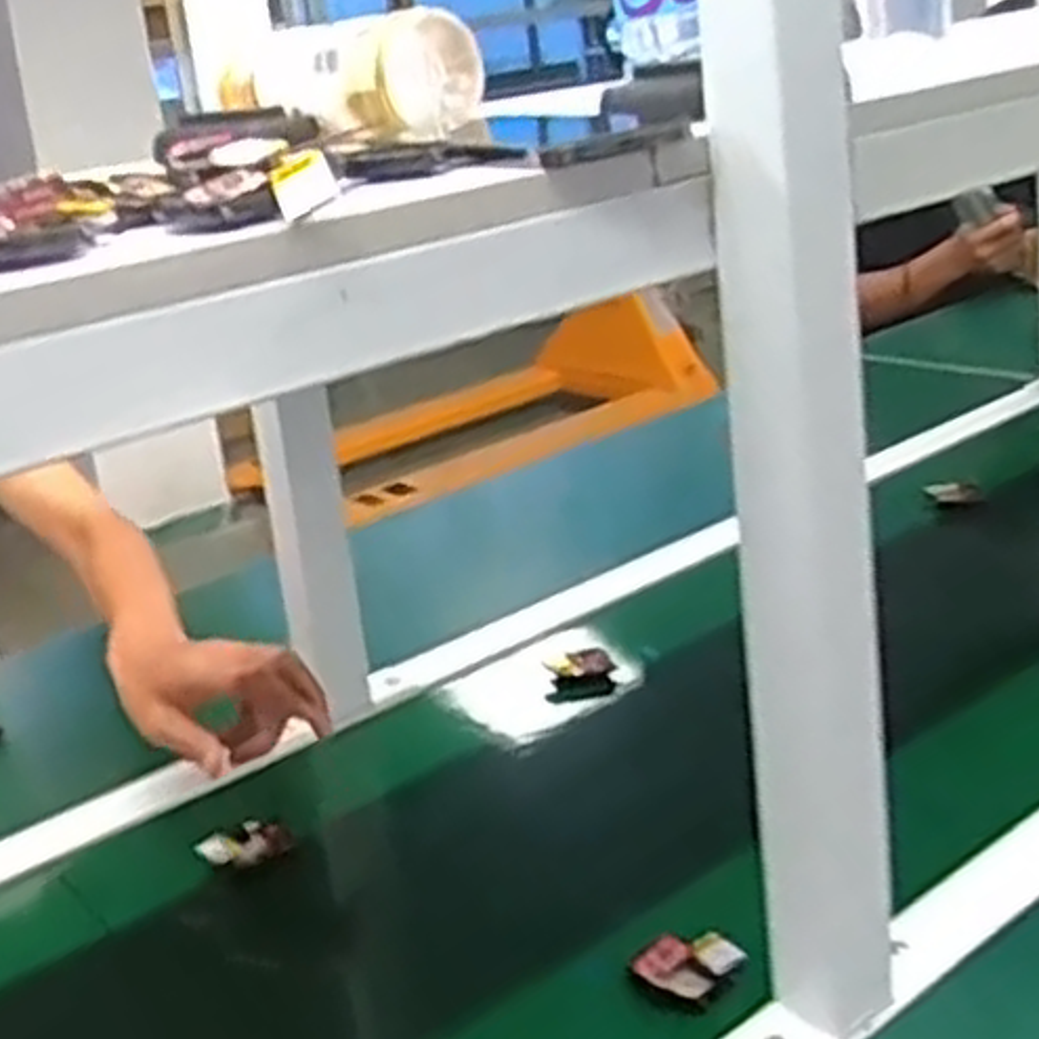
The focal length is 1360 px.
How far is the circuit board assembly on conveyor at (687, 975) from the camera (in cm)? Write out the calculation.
Edges: (628, 964), (745, 964)
Actual size ≈ 5.9 cm
Size in pixels = 745 − 628 = 117 px
Depth = focal length × actual size ÷ size in pixels = 1360 × 5.9 ÷ 117 = 68.6 cm
